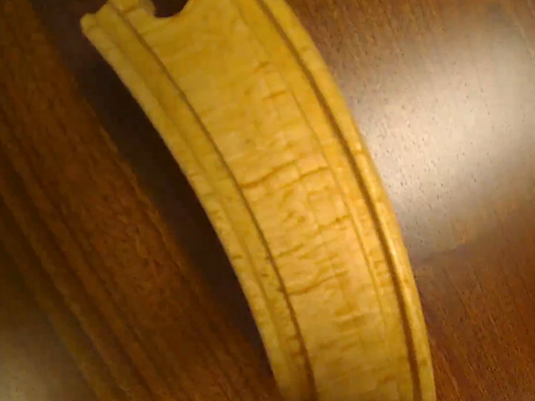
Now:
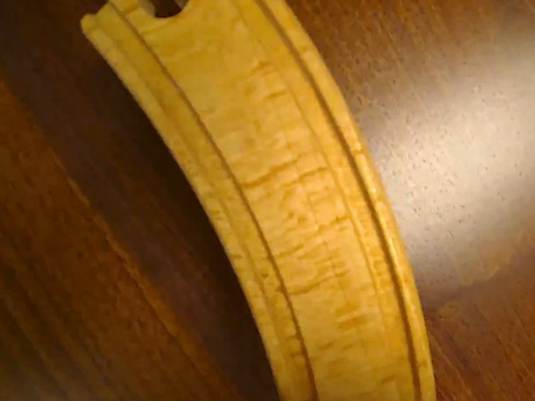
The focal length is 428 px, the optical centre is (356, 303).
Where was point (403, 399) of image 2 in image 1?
moved
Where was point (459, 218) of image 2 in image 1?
[437, 194]
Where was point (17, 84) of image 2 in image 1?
[57, 37]
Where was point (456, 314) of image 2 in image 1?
[427, 275]
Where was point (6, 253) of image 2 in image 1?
[33, 191]
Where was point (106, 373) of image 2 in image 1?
[119, 306]
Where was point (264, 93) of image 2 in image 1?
moved
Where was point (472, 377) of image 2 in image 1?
[436, 329]
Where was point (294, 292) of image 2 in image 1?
moved
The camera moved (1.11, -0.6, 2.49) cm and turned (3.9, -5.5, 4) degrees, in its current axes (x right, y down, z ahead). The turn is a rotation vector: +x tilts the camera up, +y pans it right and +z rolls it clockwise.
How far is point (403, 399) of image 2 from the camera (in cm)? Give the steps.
Match in image 1: it moved, so can't triangulate
Depth by eye ≈ 11.5 cm
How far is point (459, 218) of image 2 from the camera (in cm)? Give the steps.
Match in image 1: (437, 194)
Lens distortion: small
Without the rotation = (437, 194) rotated by (-3.9, 5.5, -4) degrees = (472, 216)
Parallax in x = 472 − 459 = 13 px
Pixels from centre = 472 − 356 = 116 px
Depth = (focal length × move right − pixels from centre × move ahead) / parallax = (428 × 1.11 − 116 × 2.49) / 13 = (475.08 − 288.84) / 13 = 186.24 / 13 = 14.3 cm
